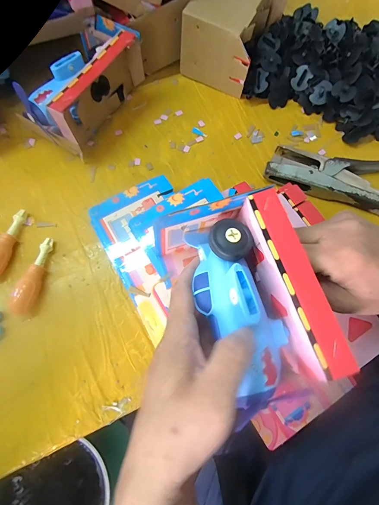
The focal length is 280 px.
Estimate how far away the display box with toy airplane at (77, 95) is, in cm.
38.4
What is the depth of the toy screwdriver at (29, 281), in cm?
33.5
